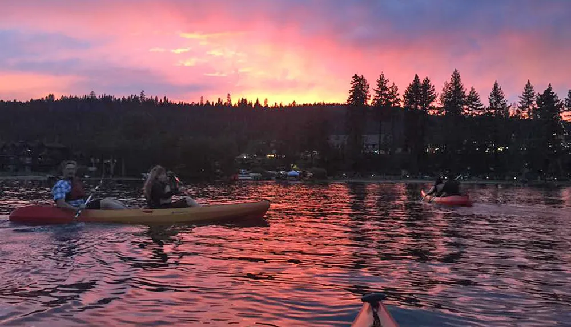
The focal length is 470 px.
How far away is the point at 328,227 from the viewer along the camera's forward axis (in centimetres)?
1512

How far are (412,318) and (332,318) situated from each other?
3.37 ft

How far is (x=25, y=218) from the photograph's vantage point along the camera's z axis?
14.8 m

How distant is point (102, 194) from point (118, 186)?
15216mm

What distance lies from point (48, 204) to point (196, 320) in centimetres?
2109

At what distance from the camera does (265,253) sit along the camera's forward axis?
10.3 metres

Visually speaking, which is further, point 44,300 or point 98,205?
point 98,205

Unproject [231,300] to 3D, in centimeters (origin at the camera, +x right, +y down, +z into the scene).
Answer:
(-77, 196, 673)

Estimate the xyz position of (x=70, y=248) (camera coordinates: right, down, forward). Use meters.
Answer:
(-4.88, 1.93, 10.66)

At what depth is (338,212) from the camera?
68.6 ft

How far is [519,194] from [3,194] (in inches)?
1545

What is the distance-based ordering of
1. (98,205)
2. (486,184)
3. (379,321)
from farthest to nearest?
(486,184) > (98,205) > (379,321)

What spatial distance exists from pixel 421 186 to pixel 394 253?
44.9m

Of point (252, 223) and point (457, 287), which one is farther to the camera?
point (252, 223)

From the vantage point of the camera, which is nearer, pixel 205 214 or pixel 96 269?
pixel 96 269

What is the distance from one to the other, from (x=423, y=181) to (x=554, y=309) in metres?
66.6

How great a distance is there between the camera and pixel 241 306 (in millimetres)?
6449

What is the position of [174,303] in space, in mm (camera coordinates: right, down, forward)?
(-1548, 1951, 6547)

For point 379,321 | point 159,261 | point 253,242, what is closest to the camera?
point 379,321

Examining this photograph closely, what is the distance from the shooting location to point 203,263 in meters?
9.15

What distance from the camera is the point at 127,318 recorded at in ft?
19.4

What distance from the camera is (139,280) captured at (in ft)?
25.6

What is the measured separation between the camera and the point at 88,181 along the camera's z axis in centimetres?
6712
